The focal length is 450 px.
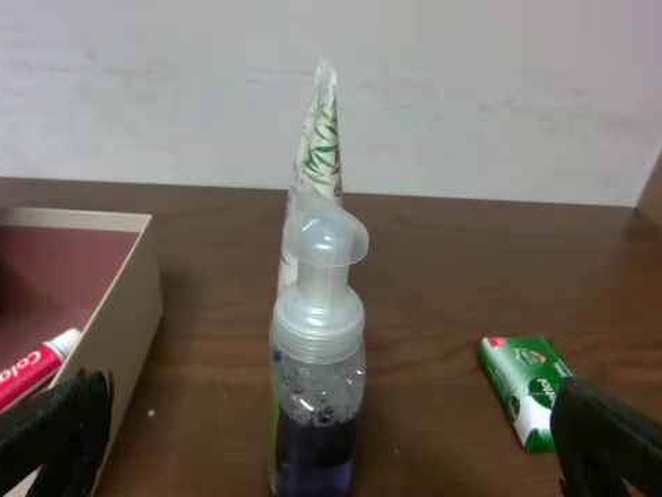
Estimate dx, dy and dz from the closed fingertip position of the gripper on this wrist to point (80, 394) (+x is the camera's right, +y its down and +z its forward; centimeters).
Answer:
(-4.8, -0.7, -1.0)

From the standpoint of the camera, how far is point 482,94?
1.847 ft

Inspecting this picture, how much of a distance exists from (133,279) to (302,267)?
158 millimetres

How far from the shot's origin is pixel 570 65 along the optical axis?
552mm

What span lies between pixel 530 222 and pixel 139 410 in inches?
20.12

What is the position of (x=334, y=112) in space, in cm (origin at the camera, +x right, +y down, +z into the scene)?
(0.2, -7.7, 25.2)

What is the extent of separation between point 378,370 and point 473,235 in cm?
27.3

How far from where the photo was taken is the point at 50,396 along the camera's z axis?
3.08 inches

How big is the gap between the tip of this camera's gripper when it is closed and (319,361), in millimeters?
92

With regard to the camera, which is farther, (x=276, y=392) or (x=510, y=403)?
(x=510, y=403)

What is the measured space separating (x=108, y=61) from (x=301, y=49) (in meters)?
0.223

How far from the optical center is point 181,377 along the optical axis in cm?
32.0

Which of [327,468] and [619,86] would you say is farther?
[619,86]

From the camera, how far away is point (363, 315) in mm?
195

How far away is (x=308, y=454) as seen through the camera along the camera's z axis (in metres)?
0.202

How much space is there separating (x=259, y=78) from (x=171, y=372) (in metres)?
0.362

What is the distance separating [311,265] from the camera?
177 millimetres

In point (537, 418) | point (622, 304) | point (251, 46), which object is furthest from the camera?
point (251, 46)

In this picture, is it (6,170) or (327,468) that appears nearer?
(327,468)

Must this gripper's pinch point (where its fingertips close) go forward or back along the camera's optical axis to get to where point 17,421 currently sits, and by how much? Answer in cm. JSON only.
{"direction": "back", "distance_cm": 2.5}

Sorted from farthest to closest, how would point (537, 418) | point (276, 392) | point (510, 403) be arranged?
point (510, 403)
point (537, 418)
point (276, 392)

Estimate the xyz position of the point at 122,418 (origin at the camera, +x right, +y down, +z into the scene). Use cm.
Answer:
(-13.4, 10.9, 28.5)

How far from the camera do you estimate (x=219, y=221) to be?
0.522 metres

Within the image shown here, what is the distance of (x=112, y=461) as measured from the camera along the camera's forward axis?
0.261m

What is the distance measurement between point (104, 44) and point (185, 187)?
188 millimetres

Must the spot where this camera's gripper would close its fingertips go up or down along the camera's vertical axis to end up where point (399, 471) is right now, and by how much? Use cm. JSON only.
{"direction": "down", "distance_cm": 10.2}

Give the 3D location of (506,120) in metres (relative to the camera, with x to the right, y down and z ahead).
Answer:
(0.230, -0.167, 0.584)
